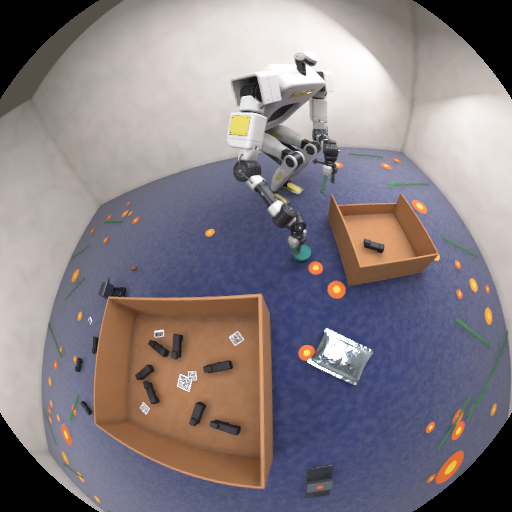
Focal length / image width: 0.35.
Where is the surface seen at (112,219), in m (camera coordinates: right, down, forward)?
(-2.026, -0.515, 1.958)

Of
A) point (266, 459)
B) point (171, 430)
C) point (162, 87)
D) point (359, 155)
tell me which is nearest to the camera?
point (266, 459)

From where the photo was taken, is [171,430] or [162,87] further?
[162,87]

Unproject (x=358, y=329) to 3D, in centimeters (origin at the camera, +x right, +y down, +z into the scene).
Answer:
(54.6, 39.1, 80.2)

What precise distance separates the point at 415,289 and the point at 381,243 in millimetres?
396

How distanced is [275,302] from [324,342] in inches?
13.76

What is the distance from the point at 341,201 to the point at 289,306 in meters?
0.959

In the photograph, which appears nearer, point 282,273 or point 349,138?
point 282,273

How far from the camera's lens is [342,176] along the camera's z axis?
4.942 feet

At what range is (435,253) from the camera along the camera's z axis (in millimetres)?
706

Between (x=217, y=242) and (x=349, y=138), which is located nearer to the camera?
(x=217, y=242)

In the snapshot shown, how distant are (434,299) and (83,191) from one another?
4.632 meters

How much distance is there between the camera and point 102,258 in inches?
60.55

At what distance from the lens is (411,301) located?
2.593ft

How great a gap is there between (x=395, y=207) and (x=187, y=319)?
1695mm

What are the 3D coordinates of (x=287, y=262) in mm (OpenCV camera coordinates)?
(195, 40, 1109)

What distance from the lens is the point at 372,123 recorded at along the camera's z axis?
4.920ft

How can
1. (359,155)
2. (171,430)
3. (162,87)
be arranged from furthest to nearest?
(359,155) → (162,87) → (171,430)

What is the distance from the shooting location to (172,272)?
123.1 centimetres

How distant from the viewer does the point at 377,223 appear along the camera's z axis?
3.690ft

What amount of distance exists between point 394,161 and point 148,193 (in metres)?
3.252

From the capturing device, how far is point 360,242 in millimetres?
1069

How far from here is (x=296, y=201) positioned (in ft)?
4.590
